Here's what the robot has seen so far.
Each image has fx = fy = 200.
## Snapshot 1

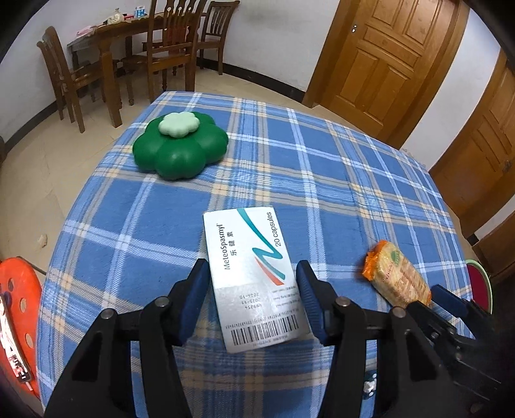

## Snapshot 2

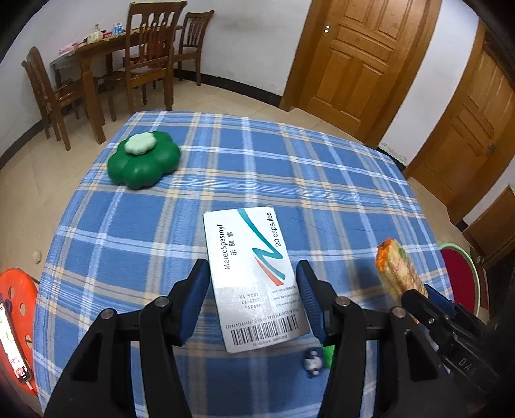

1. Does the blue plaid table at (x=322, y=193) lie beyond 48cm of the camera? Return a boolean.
False
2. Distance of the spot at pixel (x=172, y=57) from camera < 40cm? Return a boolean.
False
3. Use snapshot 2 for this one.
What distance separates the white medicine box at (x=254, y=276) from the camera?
10.9cm
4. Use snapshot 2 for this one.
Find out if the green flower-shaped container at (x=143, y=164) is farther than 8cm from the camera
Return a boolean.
True
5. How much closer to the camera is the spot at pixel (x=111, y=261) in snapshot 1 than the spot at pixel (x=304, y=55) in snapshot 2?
114.1cm
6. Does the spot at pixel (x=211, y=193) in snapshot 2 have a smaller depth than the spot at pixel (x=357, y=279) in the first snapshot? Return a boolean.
False
